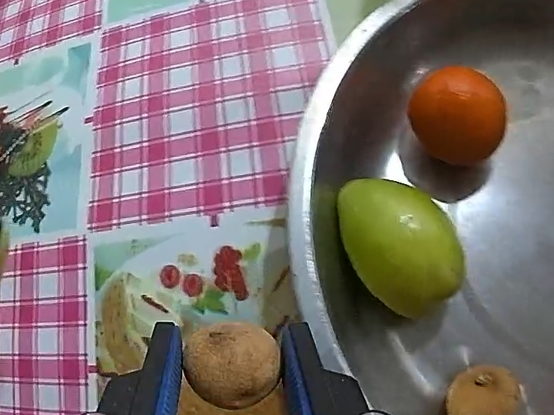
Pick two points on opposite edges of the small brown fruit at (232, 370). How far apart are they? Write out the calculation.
Real span ≈ 2.3 cm
Endpoints: (232, 321), (232, 410)
Span in the image = 410 - 321 = 89 px
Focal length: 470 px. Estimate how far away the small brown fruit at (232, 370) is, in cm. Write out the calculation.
Distance = focal length * real span / span in the image = 470 * 2.3 / 89 = 12.1 cm
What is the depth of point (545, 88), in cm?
17.9
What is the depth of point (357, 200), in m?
0.158
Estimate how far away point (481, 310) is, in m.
0.161
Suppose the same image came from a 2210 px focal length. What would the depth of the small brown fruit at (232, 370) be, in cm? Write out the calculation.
Distance = focal length * real span / span in the image = 2210 * 2.3 / 89 = 57.1 cm
